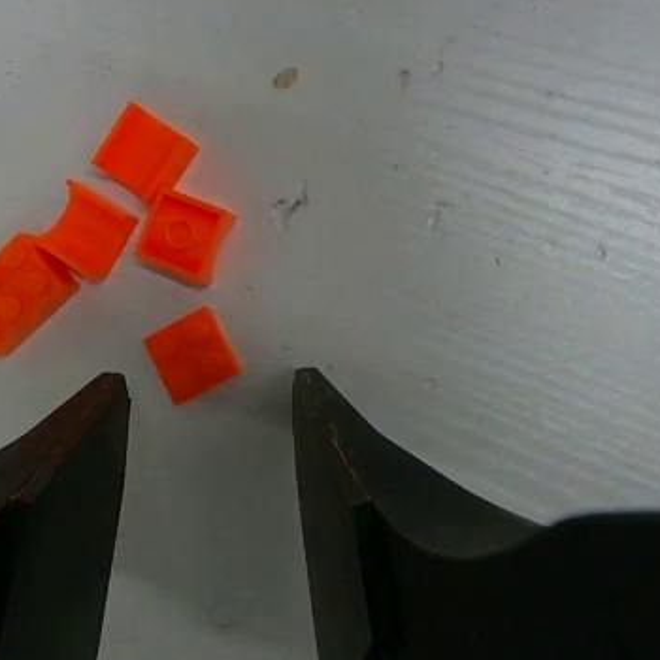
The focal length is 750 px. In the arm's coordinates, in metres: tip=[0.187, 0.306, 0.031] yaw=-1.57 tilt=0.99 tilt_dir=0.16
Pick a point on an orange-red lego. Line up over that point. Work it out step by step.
Orange-red lego: at (191, 355)
Spot straight below the gripper: (217, 385)
Gap right in the image ≈ -0.006 m
Gap up in the image ≈ 0.006 m
Image right, in the arm's axes = (cos(yaw), sin(yaw)) = (cos(-1.57), sin(-1.57)) = (0.001, -1.000)
Image up, in the arm's axes = (-sin(yaw), cos(yaw)) = (1.000, 0.001)
Move = gap right × image right + gap up × image up = -0.006 × (0.001, -1.000) + 0.006 × (1.000, 0.001) = (0.006, 0.006) m
New position = tip + move = (0.187, 0.306) + (0.006, 0.006) = (0.193, 0.312) m
Length of the move = √(0.006² + 0.006²) = 0.008 m
Lined up before the move (within 0.02 m)? 0.008 < 0.02, so yes
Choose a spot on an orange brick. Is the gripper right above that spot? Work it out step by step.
Orange brick: at (91, 236)
Spot straight below the gripper: (217, 385)
Gap right in the image ≈ -0.028 m
Gap up in the image ≈ 0.032 m
Image right, in the arm's axes = (cos(yaw), sin(yaw)) = (cos(-1.57), sin(-1.57)) = (0.001, -1.000)
Image up, in the arm's axes = (-sin(yaw), cos(yaw)) = (1.000, 0.001)
Move = gap right × image right + gap up × image up = -0.028 × (0.001, -1.000) + 0.032 × (1.000, 0.001) = (0.032, 0.028) m
New position = tip + move = (0.187, 0.306) + (0.032, 0.028) = (0.219, 0.334) m
Length of the move = √(0.032² + 0.028²) = 0.043 m
Lined up (within 0.02 m)? 0.043 ≥ 0.02, so no
